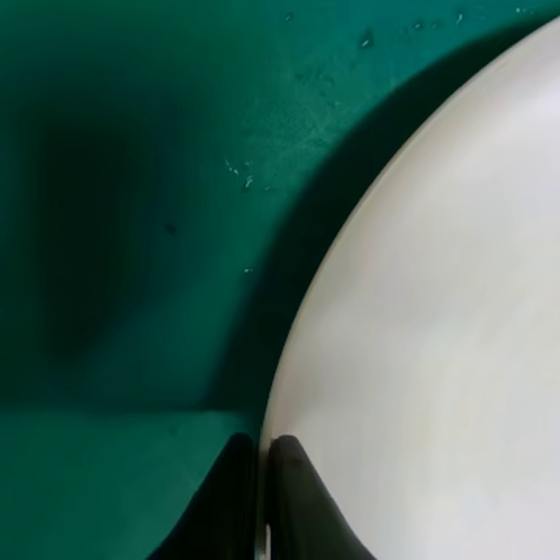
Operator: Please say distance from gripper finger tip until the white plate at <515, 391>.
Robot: About 0.067 metres.
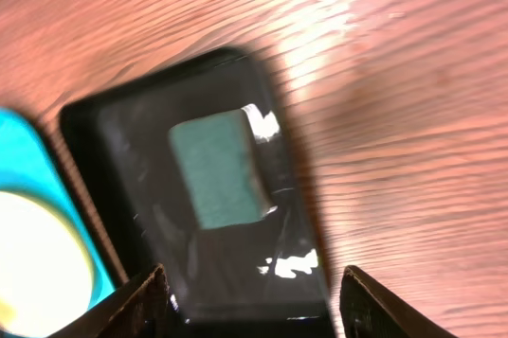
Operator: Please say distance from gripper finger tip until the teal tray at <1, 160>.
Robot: About 0.373 metres.
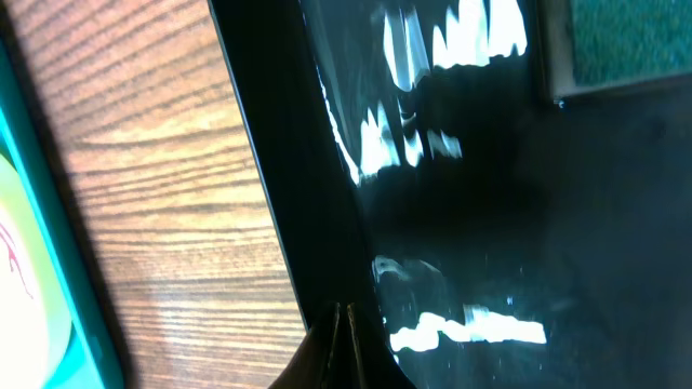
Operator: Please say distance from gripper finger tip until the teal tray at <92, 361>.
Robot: About 0.153 metres.
